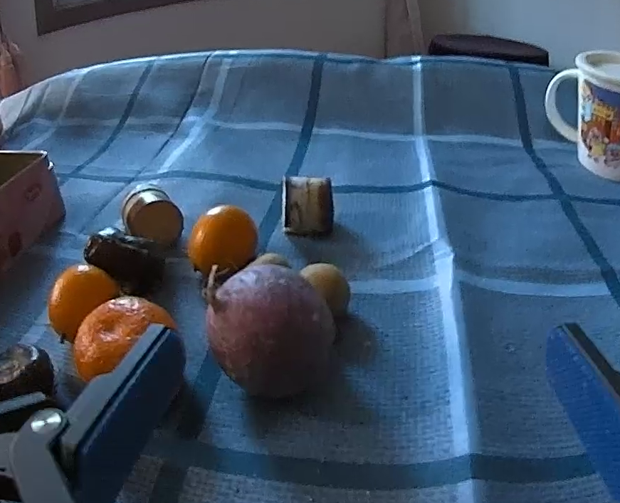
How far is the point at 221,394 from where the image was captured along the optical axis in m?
0.172

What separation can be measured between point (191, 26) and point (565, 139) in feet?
4.582

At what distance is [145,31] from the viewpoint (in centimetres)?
123.7

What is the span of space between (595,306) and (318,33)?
199.6cm

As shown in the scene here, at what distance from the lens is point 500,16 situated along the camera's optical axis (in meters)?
2.058

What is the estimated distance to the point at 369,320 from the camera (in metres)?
0.201

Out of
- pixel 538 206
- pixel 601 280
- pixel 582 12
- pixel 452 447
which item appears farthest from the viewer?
pixel 582 12

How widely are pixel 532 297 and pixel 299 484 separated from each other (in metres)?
0.148

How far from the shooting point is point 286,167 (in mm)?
346

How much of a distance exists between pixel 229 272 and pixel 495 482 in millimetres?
162

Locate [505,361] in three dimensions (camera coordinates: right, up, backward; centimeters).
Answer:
(8.2, -4.9, -16.9)

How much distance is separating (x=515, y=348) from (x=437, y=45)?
2.066 meters

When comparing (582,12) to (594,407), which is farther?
(582,12)

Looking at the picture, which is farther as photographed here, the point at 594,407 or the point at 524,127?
the point at 524,127

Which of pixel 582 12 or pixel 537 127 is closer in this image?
pixel 537 127

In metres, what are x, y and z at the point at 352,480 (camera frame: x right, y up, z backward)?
(0.013, -0.081, -0.137)

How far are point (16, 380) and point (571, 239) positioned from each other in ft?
1.012

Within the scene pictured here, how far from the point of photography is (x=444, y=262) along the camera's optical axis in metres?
0.222

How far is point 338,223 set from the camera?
10.66 inches

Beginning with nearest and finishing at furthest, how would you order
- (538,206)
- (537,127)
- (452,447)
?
1. (452,447)
2. (538,206)
3. (537,127)

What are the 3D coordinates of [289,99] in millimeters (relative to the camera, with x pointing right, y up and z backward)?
(-23, 150, -417)

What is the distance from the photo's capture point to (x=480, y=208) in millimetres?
275

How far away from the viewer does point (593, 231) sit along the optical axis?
246 mm
